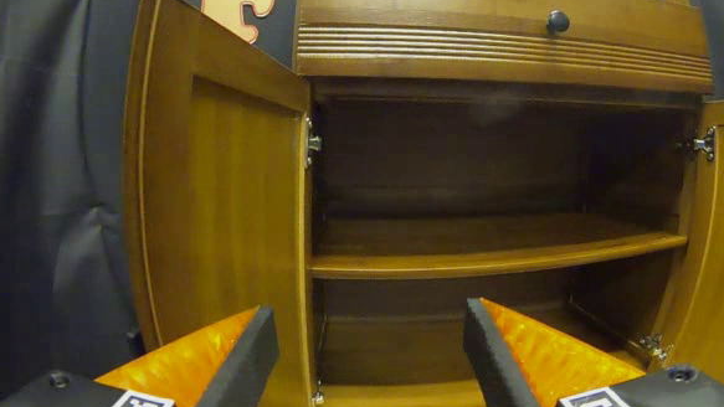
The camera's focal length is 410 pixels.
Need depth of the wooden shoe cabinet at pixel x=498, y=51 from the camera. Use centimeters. 37.4 centimeters
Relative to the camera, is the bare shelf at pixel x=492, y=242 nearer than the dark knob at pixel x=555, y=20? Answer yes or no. No
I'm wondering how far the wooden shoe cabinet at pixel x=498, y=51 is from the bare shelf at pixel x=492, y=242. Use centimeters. 30.1 centimeters
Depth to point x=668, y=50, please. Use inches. 14.8 inches
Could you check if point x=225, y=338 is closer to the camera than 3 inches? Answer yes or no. No
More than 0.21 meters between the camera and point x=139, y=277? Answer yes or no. No
